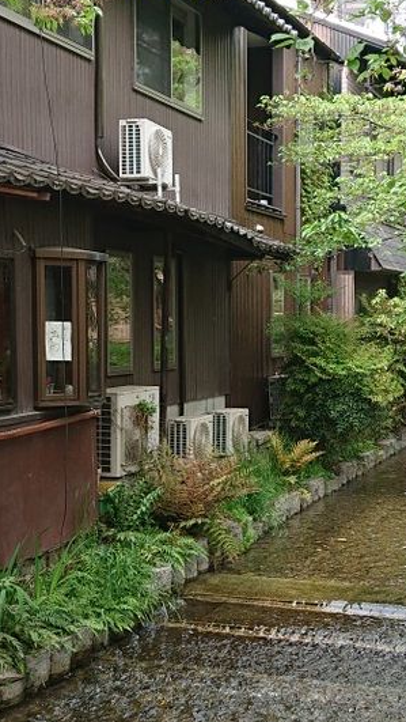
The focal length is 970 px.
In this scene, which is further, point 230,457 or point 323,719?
point 230,457

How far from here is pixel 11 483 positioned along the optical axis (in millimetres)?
7655

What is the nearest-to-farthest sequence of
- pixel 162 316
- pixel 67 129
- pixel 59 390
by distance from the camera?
pixel 59 390 → pixel 67 129 → pixel 162 316

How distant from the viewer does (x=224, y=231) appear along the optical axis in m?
11.5

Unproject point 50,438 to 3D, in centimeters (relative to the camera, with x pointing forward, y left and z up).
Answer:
(823, 126, -66)

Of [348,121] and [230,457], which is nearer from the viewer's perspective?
[230,457]

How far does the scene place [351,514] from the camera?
1235 cm

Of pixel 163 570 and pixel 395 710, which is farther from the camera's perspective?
pixel 163 570

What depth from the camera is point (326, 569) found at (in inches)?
377

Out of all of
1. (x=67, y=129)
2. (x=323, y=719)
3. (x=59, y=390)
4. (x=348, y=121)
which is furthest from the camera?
(x=348, y=121)

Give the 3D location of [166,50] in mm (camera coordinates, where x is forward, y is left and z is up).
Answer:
(12634, 441, 3894)

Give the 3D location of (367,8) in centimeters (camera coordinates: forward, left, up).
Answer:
(601, -101, 213)

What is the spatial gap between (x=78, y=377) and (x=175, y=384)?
15.0ft

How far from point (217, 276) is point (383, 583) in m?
6.44

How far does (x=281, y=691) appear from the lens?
21.1 ft

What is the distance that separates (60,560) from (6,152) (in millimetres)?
3406

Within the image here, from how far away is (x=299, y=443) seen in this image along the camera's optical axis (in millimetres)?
13339

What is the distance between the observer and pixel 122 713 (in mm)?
6129

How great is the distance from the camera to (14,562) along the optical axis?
289 inches

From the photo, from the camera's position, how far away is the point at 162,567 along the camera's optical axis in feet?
28.0

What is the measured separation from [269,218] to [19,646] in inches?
468

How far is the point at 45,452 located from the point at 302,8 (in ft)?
13.2

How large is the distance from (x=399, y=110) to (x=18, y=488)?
1004 cm
